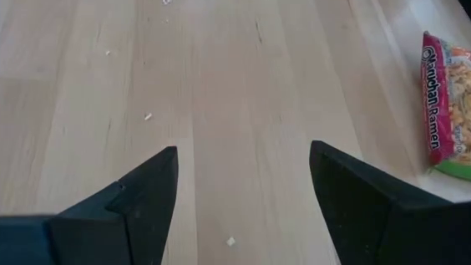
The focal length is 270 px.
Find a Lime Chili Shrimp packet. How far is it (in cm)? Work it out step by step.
Location: (451, 64)
Edges: (451, 45), (451, 175)
Apparent size = 175 − 45 = 130 px
Actual size ≈ 12.1 cm
Distance = focal length × actual size / apparent size = 270 × 12.1 / 130 = 25.1 cm
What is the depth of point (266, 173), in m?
0.194
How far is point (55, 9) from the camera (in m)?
0.214
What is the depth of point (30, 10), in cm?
20.8
